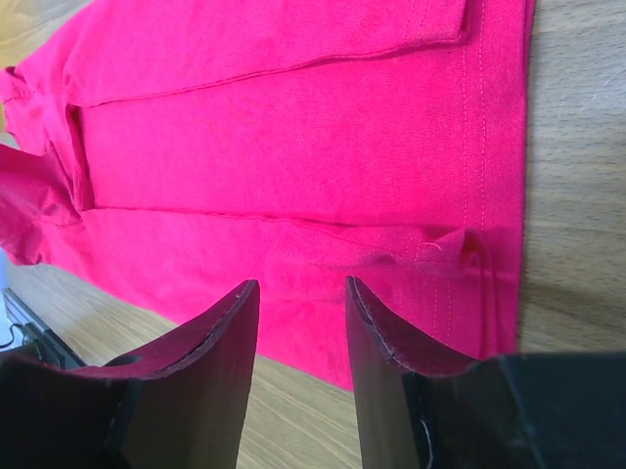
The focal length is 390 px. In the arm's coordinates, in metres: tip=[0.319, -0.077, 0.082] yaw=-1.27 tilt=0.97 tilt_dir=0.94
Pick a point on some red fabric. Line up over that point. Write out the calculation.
Red fabric: at (298, 146)
Going straight down, the gripper lands at: (362, 267)
Offset right in the image: about -0.046 m
Offset up in the image: about 0.058 m
Image right, in the arm's axes = (cos(yaw), sin(yaw)) = (cos(-1.27), sin(-1.27)) = (0.296, -0.955)
Image up, in the arm's axes = (-sin(yaw), cos(yaw)) = (0.955, 0.296)
Move = offset right * image right + offset up * image up = -0.046 * (0.296, -0.955) + 0.058 * (0.955, 0.296) = (0.042, 0.061) m
New position = tip + move = (0.319, -0.077) + (0.042, 0.061) = (0.361, -0.016) m
Distance to move = sqrt(0.042^2 + 0.061^2) = 0.074 m
Lined up to begin with (within 0.02 m)? 0.074 >= 0.02, so no
